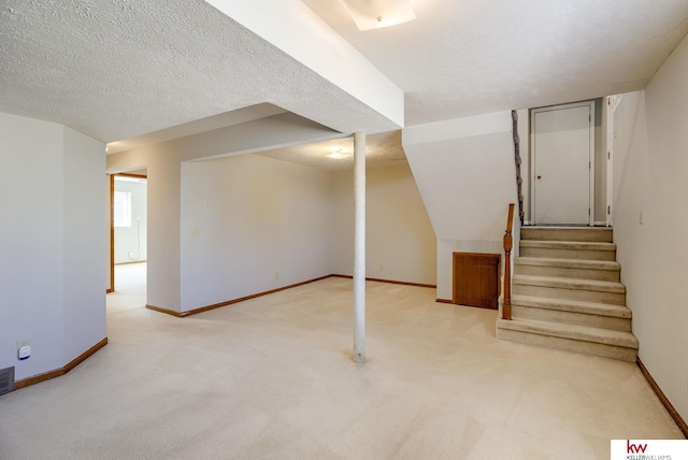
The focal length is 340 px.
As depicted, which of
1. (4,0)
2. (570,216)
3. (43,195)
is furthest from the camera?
(570,216)

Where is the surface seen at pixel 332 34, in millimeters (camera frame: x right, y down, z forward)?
(-67, -1156, 1997)

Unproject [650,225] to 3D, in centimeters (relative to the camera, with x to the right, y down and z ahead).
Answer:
(237, -4, 261)

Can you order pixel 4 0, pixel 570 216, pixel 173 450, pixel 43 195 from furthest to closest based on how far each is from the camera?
pixel 570 216
pixel 43 195
pixel 173 450
pixel 4 0

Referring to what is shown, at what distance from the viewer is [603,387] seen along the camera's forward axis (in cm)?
256

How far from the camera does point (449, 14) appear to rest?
178 cm

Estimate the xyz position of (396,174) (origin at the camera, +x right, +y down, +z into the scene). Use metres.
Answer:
(1.03, -1.09, 6.66)

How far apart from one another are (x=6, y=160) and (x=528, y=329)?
4.79 m

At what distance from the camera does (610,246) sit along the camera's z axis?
382 centimetres

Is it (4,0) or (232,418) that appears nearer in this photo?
(4,0)

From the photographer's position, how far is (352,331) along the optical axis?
3885mm

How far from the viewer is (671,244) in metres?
2.23

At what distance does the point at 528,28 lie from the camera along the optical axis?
1899 mm

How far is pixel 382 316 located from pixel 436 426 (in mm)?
2397

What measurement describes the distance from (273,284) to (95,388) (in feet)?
11.2

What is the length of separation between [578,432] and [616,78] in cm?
253

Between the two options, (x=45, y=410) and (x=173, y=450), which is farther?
(x=45, y=410)

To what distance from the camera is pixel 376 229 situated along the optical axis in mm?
6969

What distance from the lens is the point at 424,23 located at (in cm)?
186

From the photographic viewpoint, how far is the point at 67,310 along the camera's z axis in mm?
2936

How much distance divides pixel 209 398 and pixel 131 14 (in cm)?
235

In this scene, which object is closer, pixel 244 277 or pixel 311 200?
pixel 244 277

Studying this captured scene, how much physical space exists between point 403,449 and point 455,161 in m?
2.95
